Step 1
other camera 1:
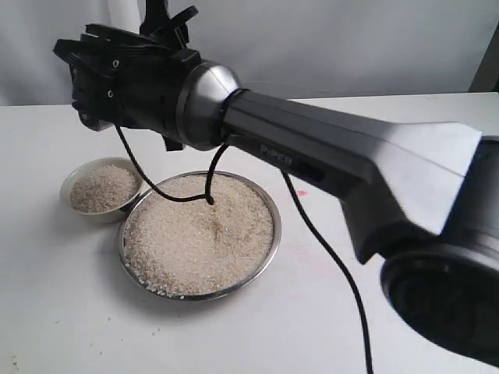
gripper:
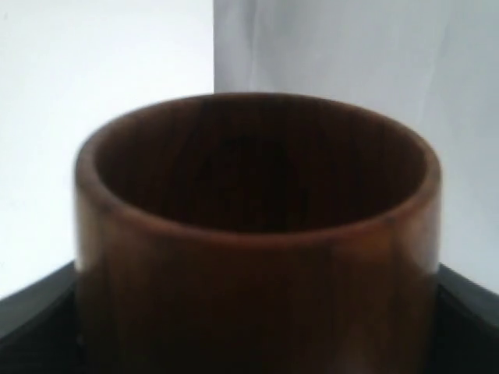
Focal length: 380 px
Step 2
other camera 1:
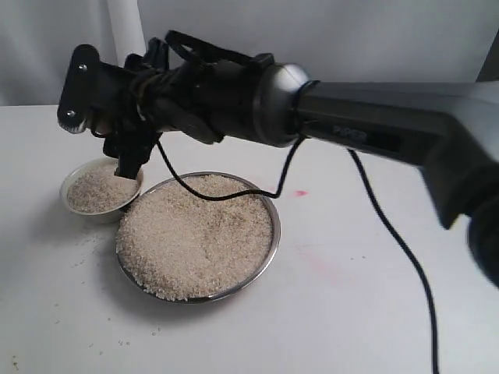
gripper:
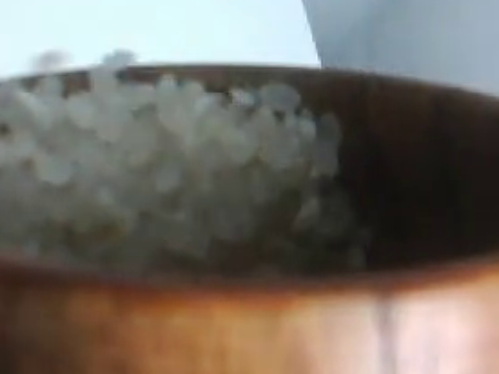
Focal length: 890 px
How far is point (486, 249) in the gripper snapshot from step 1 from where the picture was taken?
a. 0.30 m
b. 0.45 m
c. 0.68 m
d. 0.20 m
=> b. 0.45 m
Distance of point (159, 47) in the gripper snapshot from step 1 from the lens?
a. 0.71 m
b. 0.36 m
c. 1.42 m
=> b. 0.36 m
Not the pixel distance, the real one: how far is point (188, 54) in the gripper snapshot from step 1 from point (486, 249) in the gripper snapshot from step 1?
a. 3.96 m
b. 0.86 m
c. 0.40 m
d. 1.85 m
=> c. 0.40 m
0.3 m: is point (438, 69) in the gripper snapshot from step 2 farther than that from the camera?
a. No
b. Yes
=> b. Yes
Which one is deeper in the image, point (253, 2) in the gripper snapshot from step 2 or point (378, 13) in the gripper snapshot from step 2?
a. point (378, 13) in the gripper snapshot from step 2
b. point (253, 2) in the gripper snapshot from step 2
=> a. point (378, 13) in the gripper snapshot from step 2
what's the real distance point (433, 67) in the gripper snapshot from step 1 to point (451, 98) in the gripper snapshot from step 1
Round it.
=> 0.04 m
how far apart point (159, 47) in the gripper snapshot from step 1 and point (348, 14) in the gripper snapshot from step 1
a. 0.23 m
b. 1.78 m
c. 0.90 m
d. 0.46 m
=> a. 0.23 m
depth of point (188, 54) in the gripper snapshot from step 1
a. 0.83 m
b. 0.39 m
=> b. 0.39 m
